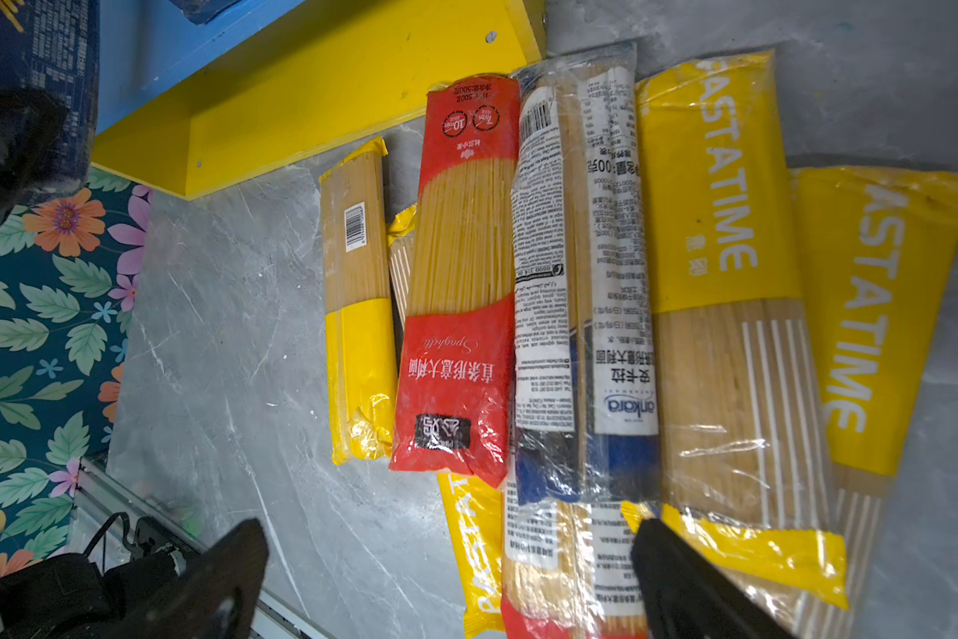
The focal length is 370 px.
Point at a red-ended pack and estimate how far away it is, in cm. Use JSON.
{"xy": [450, 433], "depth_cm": 24.0}
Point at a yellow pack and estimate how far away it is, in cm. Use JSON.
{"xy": [718, 235], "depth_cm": 20.0}
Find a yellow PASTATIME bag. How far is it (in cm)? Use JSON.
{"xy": [473, 503], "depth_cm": 26.4}
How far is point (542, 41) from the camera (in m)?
0.288
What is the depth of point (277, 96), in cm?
44.6
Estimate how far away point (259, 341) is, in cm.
43.7
